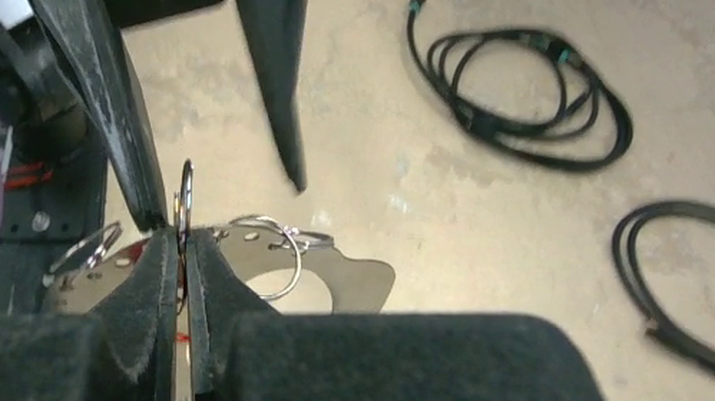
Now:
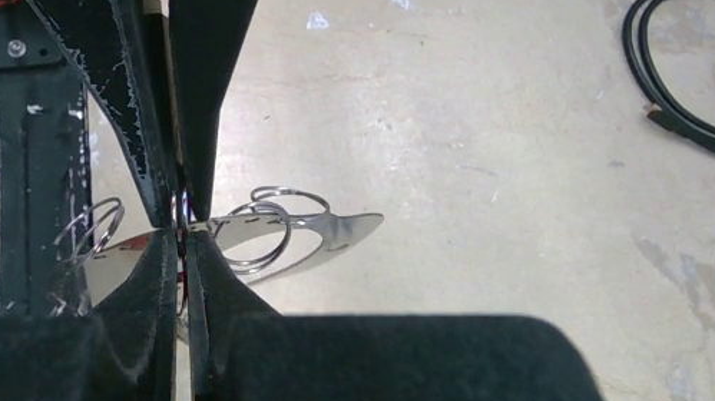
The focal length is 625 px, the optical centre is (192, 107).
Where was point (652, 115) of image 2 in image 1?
[651, 333]
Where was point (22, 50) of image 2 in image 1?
[45, 224]
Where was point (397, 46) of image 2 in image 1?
[396, 247]
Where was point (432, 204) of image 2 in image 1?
out of view
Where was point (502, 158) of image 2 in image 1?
hidden
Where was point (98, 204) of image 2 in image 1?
hidden
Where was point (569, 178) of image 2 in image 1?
hidden
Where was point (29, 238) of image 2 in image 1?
out of view
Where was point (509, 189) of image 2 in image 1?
hidden
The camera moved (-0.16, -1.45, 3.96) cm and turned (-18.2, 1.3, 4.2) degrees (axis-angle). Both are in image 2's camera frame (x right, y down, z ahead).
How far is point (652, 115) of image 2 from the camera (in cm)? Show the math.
Match in image 1: (651, 333)
Lens distortion: too large to triangulate
Estimated depth ≈ 44.5 cm
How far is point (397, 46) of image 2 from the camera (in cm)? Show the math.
Match in image 1: (396, 247)
Lens distortion: small
With the camera's turn undone = (396, 247) rotated by (18.2, -1.3, -4.2) degrees = (379, 31)
Disparity in x = 379 - 397 = -18 px
Pixels from centre = 379 - 192 = 187 px
Depth = (focal length · move right - pixels from centre · move ahead) / disparity = (625 · (-0.16) - 187 · 3.96) / (-18) = (-100 - 740.52) / (-18) = -840.52 / (-18) = 46.7 cm
